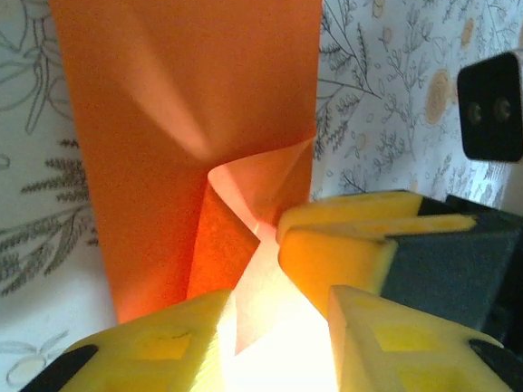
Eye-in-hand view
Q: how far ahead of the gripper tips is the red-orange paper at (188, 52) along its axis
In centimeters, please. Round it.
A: 4 centimeters
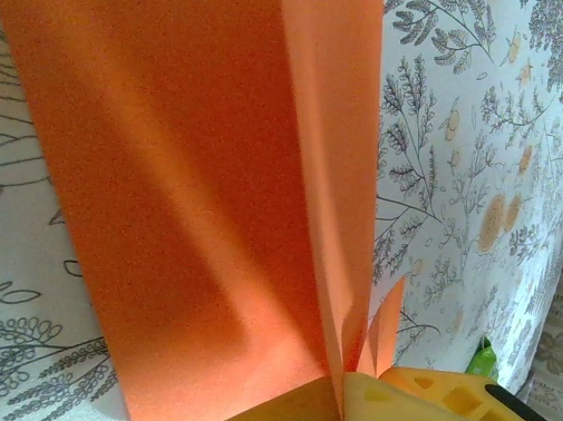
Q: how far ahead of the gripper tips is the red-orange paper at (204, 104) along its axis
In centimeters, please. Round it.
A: 3 centimeters
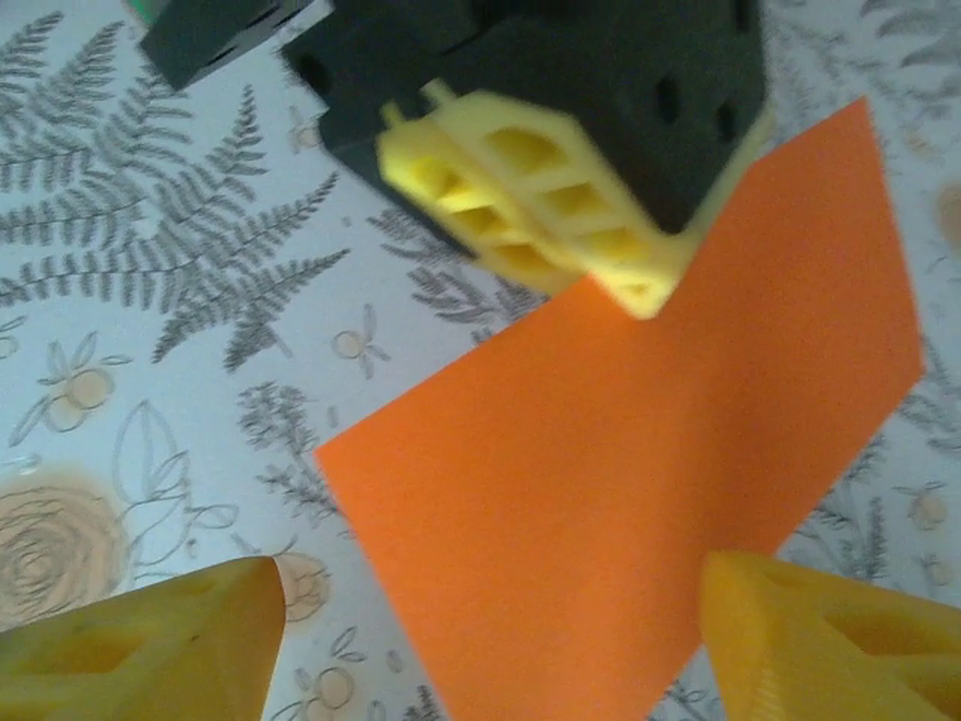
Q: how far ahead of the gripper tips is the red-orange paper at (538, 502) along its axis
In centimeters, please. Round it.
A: 1 centimeter
